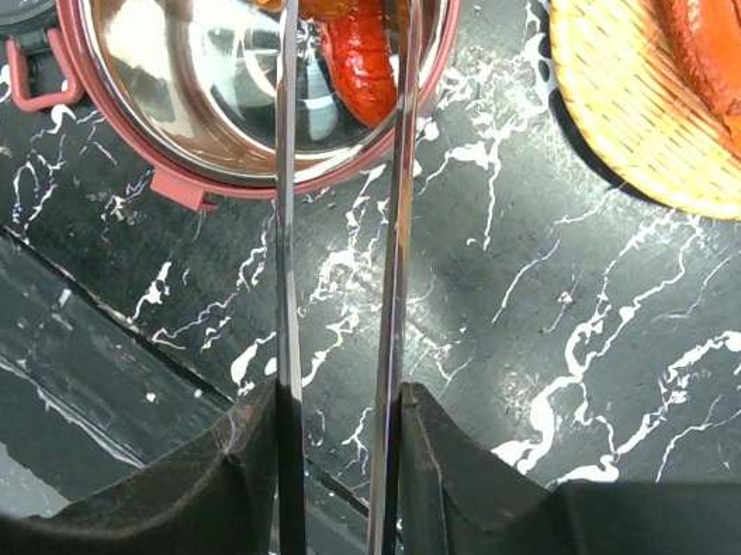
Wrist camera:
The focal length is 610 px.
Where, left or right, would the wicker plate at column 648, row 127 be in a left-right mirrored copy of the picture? left
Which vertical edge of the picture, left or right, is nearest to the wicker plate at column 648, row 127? right
